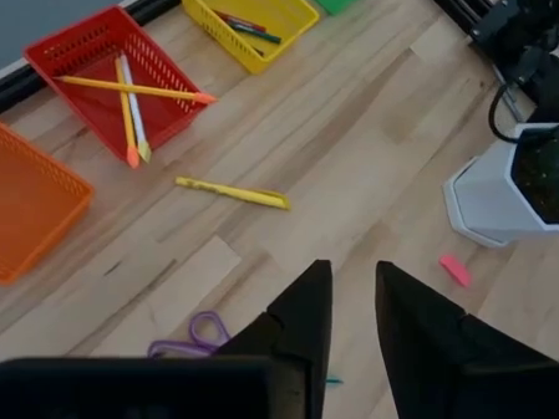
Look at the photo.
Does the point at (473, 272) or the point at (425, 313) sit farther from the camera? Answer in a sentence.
The point at (473, 272) lies farther out.

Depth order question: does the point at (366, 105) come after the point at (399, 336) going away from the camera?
Yep

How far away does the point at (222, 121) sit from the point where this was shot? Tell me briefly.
51.4 cm.

